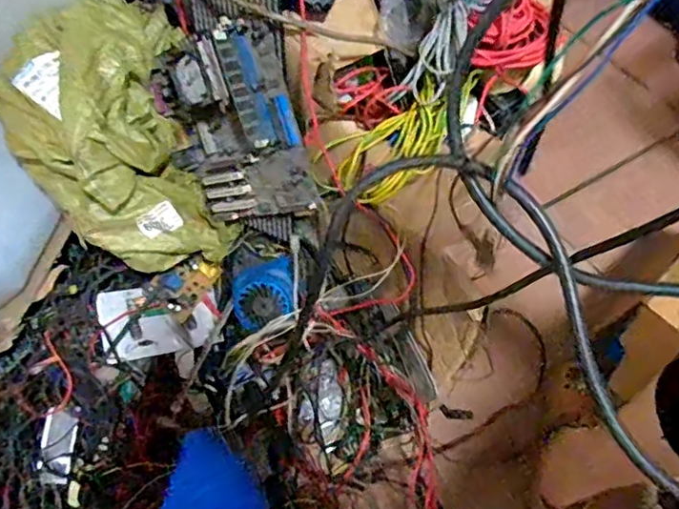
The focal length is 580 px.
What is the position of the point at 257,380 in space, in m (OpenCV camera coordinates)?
(-0.123, 0.188, 0.859)

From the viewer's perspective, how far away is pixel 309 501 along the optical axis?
0.800 meters

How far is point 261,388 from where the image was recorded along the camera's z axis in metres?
0.857

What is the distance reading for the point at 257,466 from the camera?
804 millimetres

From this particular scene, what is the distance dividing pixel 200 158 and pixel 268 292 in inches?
8.40

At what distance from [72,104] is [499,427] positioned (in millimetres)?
712

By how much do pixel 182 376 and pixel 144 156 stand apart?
314 millimetres

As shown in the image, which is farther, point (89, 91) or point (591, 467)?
point (591, 467)

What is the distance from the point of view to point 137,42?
75.6cm

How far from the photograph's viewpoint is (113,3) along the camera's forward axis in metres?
0.787

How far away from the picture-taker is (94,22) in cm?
74.6

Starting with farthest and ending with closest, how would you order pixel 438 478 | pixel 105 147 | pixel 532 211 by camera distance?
pixel 438 478 → pixel 105 147 → pixel 532 211

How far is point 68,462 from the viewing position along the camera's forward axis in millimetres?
697

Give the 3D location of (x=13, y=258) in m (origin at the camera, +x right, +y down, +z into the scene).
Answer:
(-0.425, 0.006, 0.753)

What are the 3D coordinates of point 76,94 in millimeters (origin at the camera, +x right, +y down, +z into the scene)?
(-308, -187, 677)

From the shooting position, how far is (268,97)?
2.229 feet

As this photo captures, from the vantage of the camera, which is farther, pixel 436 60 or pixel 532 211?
pixel 436 60

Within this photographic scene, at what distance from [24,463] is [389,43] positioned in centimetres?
67.3

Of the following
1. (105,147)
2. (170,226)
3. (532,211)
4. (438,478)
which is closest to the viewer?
(532,211)

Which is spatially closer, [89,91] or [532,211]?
[532,211]

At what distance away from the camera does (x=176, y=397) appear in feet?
2.695

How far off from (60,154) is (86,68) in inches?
4.32

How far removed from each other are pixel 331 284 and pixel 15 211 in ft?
1.409
